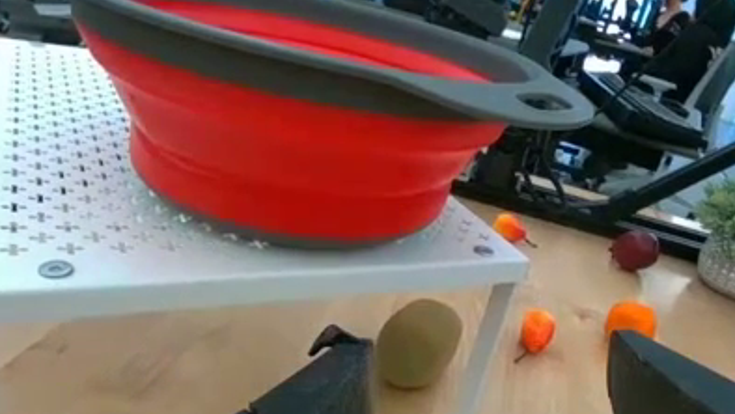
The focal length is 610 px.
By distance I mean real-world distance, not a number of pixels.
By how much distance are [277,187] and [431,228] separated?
9.8cm

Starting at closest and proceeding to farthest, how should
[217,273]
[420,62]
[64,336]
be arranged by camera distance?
[217,273] < [420,62] < [64,336]

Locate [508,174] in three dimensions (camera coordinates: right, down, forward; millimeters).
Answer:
(175, -40, 735)

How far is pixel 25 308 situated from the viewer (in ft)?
0.622

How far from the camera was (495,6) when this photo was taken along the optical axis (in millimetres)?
508

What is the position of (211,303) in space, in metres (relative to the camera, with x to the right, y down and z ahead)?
(-0.054, 0.034, 0.216)

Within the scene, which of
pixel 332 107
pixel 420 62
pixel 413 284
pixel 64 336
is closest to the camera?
pixel 332 107

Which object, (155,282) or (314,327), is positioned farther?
(314,327)

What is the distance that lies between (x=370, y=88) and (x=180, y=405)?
0.789 feet

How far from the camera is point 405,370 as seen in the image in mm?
376

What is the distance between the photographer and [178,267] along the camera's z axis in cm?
21.5

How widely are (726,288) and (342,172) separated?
58.0 cm

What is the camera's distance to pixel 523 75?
0.877 ft

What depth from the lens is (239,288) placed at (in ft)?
0.717

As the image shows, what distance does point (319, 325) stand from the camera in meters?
0.436

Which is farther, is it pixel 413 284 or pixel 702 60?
pixel 702 60

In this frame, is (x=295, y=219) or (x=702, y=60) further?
(x=702, y=60)

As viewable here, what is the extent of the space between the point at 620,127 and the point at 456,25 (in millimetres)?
660

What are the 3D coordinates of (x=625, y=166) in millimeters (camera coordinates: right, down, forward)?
(482, -75, 1086)

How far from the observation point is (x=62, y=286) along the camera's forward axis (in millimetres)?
193

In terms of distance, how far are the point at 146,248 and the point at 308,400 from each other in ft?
0.525

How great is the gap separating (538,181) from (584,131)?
1.186ft

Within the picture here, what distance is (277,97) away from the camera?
18.4 centimetres
